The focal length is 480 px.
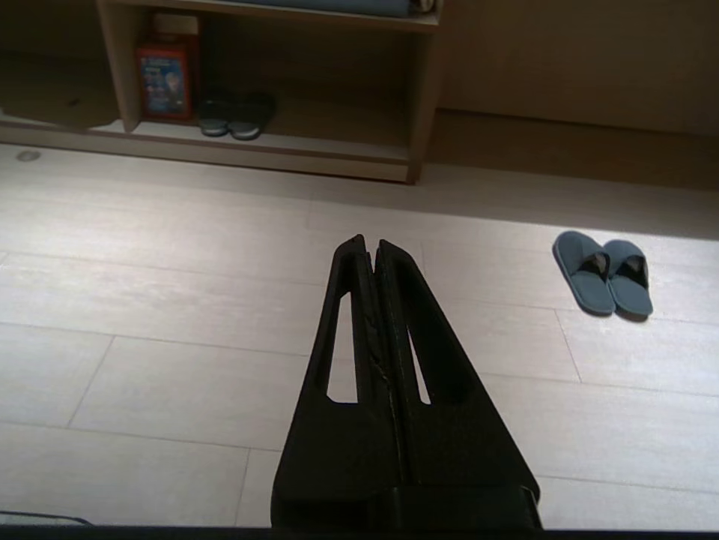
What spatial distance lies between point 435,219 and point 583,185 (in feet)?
1.75

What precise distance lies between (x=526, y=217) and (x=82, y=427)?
114.1cm

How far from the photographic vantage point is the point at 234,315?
97.0 centimetres

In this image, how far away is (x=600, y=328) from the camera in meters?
1.06

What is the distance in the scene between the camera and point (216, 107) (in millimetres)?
1395

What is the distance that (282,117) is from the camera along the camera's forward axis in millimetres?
1471

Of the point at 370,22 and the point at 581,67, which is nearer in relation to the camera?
the point at 370,22

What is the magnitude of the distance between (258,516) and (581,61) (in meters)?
1.70

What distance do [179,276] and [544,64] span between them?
1399mm

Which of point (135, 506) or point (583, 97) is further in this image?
point (583, 97)

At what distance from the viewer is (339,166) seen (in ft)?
4.48

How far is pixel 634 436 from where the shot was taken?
0.87 m

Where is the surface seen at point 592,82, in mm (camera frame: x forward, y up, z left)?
(1713, 650, -804)

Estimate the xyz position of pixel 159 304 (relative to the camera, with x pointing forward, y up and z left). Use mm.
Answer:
(966, -69, 406)

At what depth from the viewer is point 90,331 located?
2.933ft

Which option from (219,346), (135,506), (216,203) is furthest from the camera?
(216,203)

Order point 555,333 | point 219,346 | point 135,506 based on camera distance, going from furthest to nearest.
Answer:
point 555,333, point 219,346, point 135,506

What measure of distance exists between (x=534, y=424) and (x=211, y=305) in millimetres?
651

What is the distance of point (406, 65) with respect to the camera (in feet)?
5.30

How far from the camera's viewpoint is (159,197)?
4.030 feet

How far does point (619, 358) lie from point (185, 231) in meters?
0.99

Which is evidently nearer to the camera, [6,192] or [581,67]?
[6,192]

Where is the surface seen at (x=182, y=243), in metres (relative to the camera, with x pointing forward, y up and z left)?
(1.111, 0.062, 0.413)
